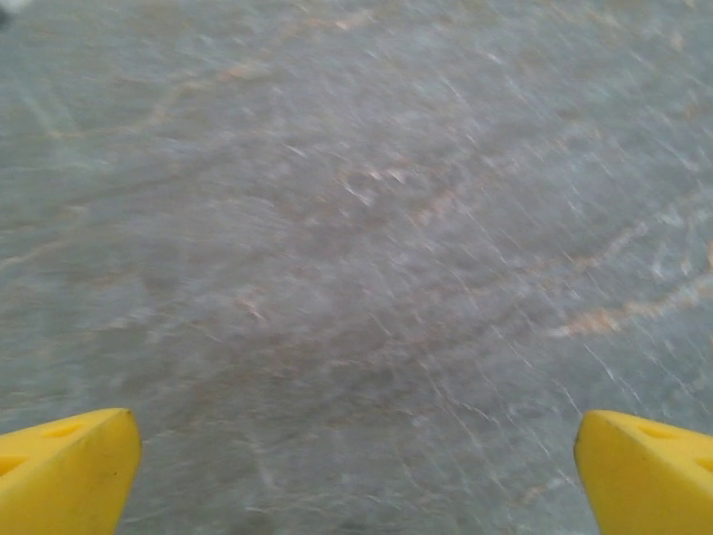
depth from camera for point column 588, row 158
253 mm.

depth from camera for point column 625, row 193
238 mm.

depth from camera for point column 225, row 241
224 mm.

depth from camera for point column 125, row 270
215 mm.

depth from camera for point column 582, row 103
281 mm.

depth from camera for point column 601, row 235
222 mm.

